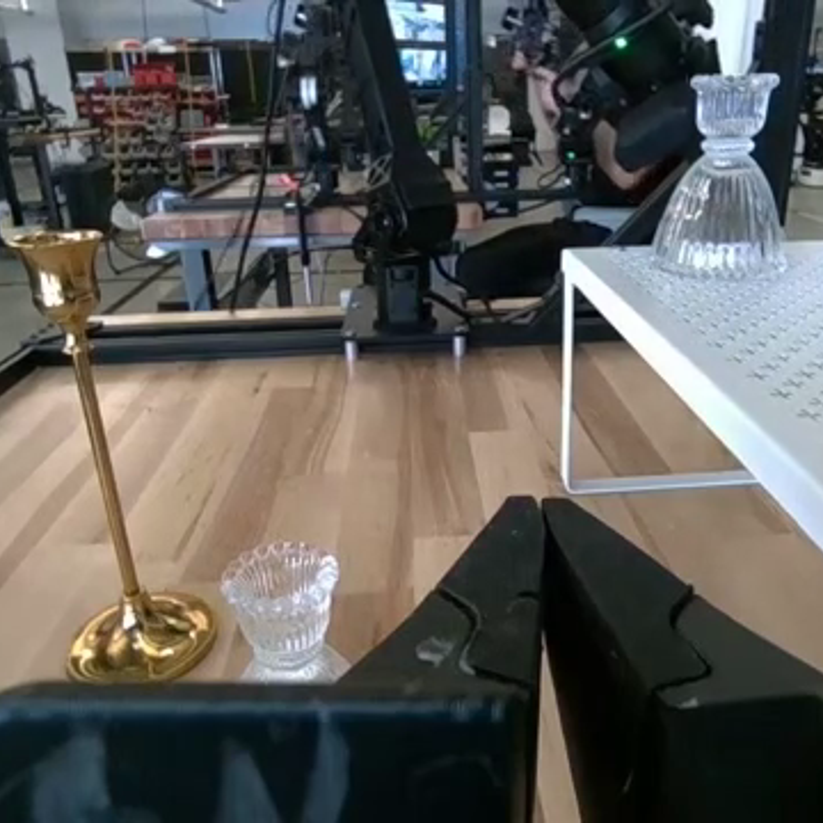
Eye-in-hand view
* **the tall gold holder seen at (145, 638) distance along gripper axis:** 189 millimetres
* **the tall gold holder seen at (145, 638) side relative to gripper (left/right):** Left
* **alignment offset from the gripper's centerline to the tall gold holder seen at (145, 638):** 163 millimetres left, then 158 millimetres down
